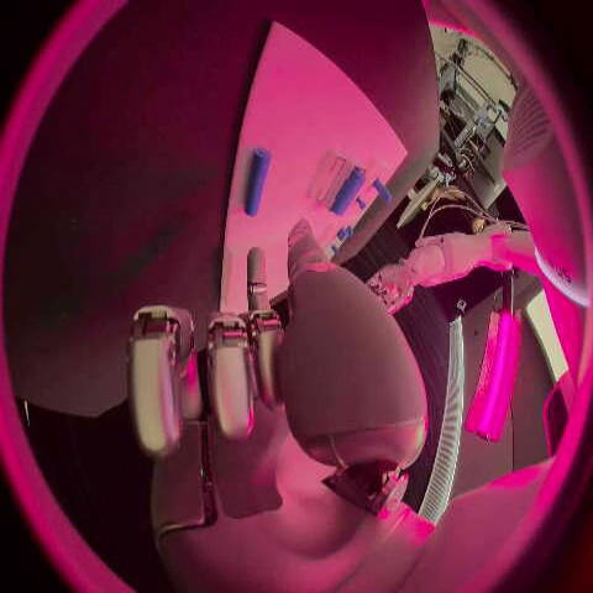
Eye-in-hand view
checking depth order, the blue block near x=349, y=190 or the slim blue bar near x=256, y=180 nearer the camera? The slim blue bar
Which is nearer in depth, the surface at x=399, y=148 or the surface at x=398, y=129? The surface at x=398, y=129
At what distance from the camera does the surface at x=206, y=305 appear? 24.1 centimetres
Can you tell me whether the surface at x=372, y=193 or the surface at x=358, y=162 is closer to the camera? The surface at x=358, y=162
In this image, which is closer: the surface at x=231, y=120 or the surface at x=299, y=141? The surface at x=231, y=120
